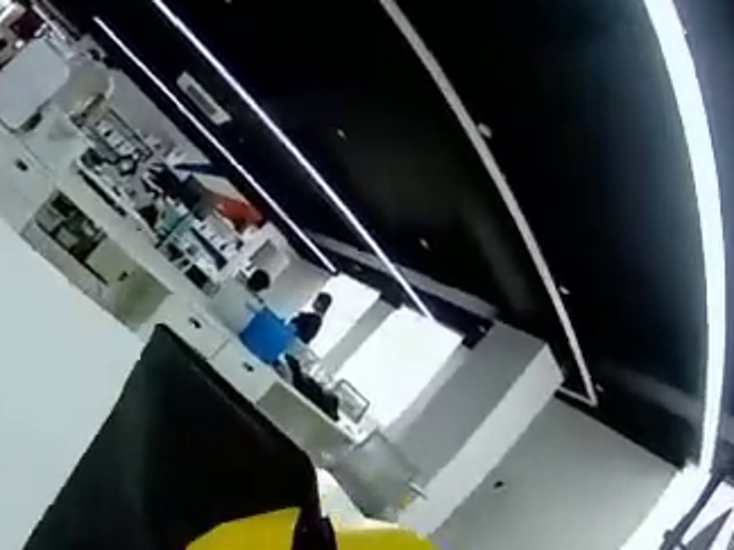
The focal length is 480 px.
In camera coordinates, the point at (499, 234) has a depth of 3.91 meters.
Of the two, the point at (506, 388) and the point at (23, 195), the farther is the point at (506, 388).
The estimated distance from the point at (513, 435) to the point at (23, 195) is 4.67 meters.
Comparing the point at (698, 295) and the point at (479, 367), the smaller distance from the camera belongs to the point at (698, 295).
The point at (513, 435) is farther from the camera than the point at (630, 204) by 2.03 meters.
